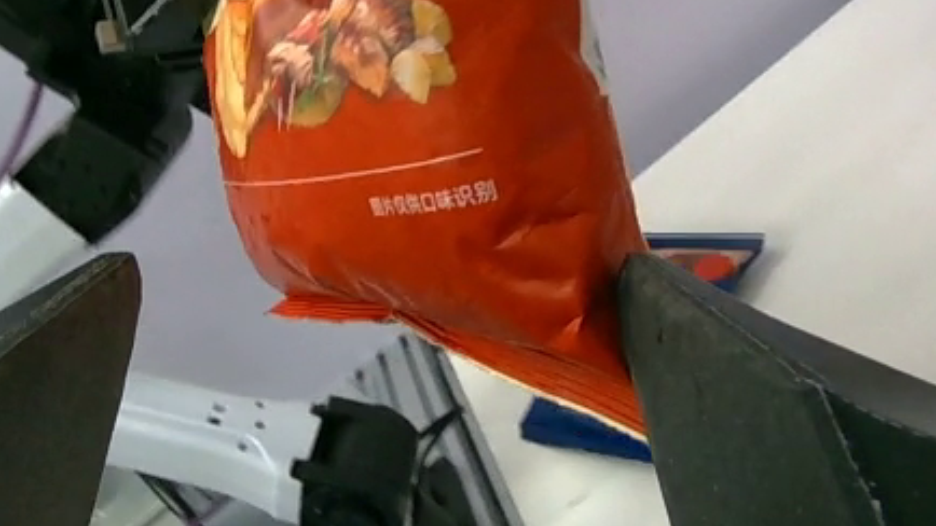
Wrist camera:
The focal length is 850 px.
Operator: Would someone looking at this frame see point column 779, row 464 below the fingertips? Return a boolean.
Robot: true
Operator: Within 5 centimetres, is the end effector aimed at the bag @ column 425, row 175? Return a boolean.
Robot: true
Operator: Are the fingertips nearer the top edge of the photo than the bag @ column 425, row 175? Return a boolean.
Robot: false
